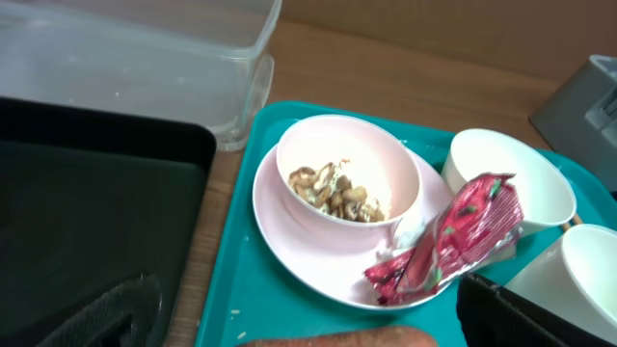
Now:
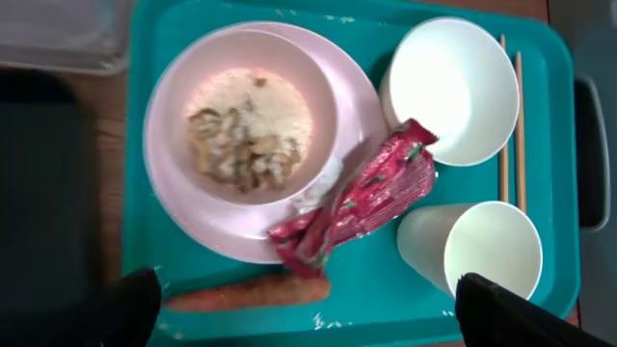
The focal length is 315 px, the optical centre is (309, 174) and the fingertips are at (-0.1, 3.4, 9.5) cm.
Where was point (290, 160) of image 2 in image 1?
[376, 214]
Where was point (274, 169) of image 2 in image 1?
[363, 216]
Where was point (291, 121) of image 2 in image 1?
[373, 189]
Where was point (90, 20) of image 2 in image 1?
[228, 113]
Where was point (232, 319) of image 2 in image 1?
out of view
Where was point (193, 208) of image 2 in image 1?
[286, 246]
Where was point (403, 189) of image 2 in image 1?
[497, 219]
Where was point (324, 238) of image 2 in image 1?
[430, 267]
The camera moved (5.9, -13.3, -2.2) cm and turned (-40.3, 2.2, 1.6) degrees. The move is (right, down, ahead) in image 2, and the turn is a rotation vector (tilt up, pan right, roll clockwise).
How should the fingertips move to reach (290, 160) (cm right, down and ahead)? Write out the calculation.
In image 1: (376, 214)
Lens distortion: small
With the camera's turn undone = (376, 214) rotated by (40.3, -2.2, -1.6) degrees = (372, -33)
Disparity in y = -33 - 160 = -193 px
Pixels from centre = -33 - 174 = -207 px
Depth = (focal length · move down - pixels from centre · move ahead) / disparity = (315 · (-13.3) - (-207) · (-2.2)) / (-193) = (-4189.5 - 455.4) / (-193) = -4644.9 / (-193) = 24.1 cm
Right of the camera = (x - centre x) · depth / focal length = (290 - 309) · 24.1 / 315 = -1.5 cm
Down from the camera = (y - centre y) · depth / focal length = (160 - 174) · 24.1 / 315 = -1.1 cm
From the fingertips = (right, down, depth) - fingertips = (-1.5, -1.1, 24.1) - (-0.1, 3.4, 9.5) = (-1.4, -4.5, 14.6) cm
Is that point where the fingertips would close? no
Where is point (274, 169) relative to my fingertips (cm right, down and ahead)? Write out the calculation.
In image 1: (363, 216)
Lens distortion: small
With the camera's turn undone = (363, 216) rotated by (40.3, -2.2, -1.6) degrees = (356, -30)
Disparity in y = -30 - 169 = -199 px
Pixels from centre = -30 - 174 = -204 px
Depth = (focal length · move down - pixels from centre · move ahead) / disparity = (315 · (-13.3) - (-204) · (-2.2)) / (-199) = (-4189.5 - 448.8) / (-199) = -4638.3 / (-199) = 23.3 cm
Right of the camera = (x - centre x) · depth / focal length = (274 - 309) · 23.3 / 315 = -2.6 cm
Down from the camera = (y - centre y) · depth / focal length = (169 - 174) · 23.3 / 315 = -0.4 cm
From the fingertips = (right, down, depth) - fingertips = (-2.6, -0.4, 23.3) - (-0.1, 3.4, 9.5) = (-2.5, -3.8, 13.8) cm
Is that point where the fingertips would close? no
